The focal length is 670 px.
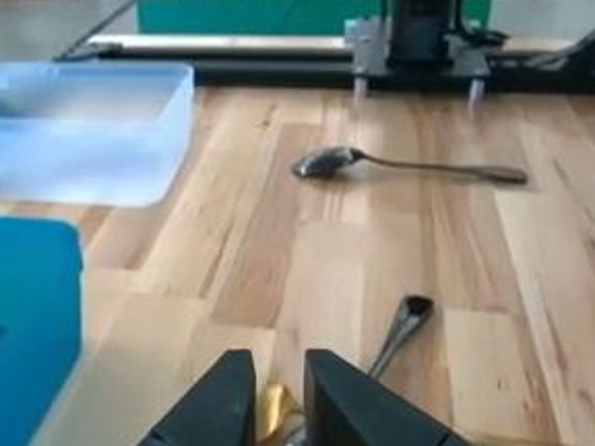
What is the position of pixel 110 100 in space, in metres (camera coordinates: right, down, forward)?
(-0.159, -0.104, 0.562)

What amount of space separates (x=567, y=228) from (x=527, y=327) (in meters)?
0.12

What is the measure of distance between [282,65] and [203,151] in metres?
0.18

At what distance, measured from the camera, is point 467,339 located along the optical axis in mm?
359

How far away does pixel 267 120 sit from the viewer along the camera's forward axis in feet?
2.02

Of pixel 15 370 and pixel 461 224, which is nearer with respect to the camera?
pixel 15 370

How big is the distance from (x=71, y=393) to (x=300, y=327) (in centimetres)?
12.6

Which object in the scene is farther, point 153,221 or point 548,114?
point 548,114

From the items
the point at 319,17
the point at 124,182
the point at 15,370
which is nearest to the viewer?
the point at 15,370

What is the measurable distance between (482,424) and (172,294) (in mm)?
184

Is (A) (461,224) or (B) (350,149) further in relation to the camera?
(B) (350,149)

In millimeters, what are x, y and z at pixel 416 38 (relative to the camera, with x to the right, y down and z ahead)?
(110, -174, 661)

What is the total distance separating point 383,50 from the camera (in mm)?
704

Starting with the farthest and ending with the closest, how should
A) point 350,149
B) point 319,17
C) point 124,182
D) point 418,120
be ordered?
point 319,17 → point 418,120 → point 350,149 → point 124,182

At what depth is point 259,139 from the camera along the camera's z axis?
58.1 centimetres

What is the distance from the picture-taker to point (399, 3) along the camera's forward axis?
2.141 feet

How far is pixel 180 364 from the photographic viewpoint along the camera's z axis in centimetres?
33.8

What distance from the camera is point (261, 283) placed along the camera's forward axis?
0.40 m

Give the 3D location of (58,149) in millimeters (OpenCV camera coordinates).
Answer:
(-167, -51, 456)

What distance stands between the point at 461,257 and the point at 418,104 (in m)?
0.26

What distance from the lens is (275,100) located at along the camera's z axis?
2.161 feet

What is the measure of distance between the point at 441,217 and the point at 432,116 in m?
0.18

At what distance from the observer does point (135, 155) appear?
1.500 feet
